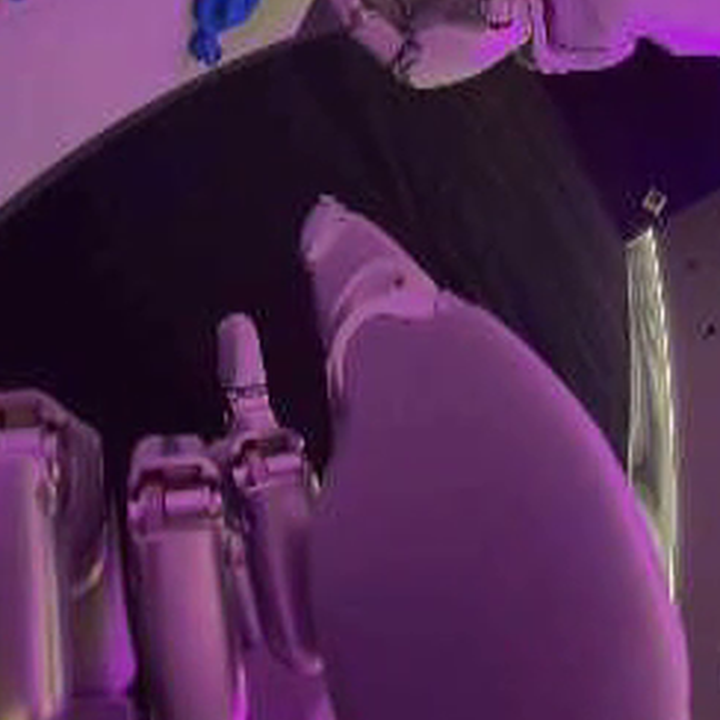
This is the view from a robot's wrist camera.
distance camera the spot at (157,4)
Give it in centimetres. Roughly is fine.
19 centimetres
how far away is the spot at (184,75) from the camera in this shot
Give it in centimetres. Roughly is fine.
27 centimetres
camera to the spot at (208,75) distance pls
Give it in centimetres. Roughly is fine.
30 centimetres
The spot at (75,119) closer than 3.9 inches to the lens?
no
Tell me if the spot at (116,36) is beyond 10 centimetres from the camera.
yes
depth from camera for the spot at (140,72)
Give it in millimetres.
220 millimetres
